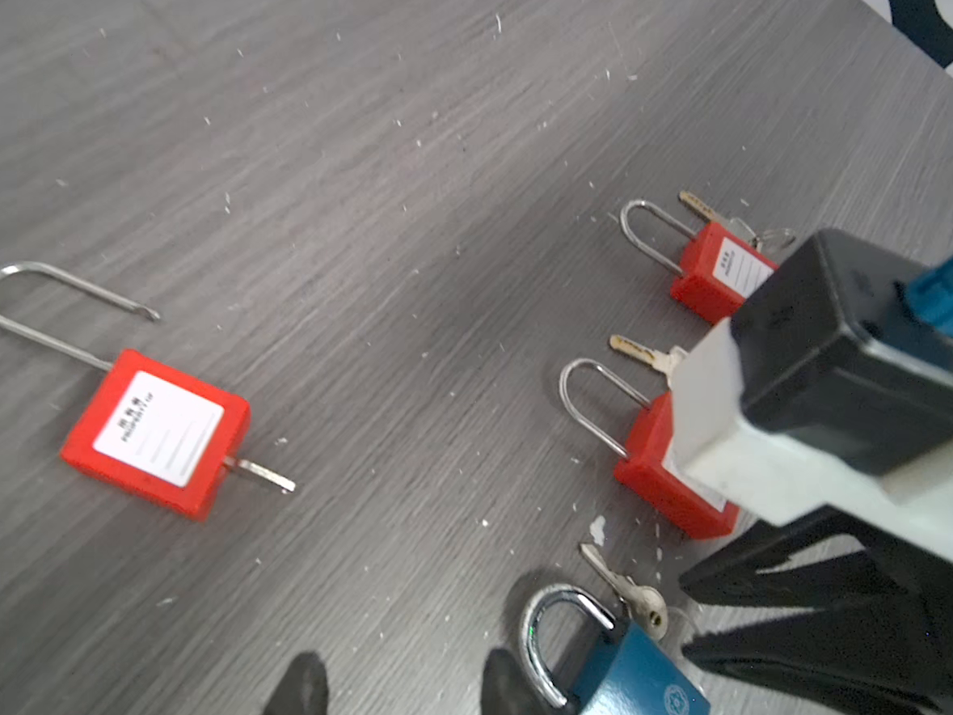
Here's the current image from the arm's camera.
Is the loose key seen at 640,353 lost if only the right half of the frame is kept? Answer in JSON. -> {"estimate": "no"}
If the frame were rotated by one half-turn, where would the red padlock seen at 158,432 sit relative to the loose key seen at 640,353, left or right? Answer in JSON. -> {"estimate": "right"}
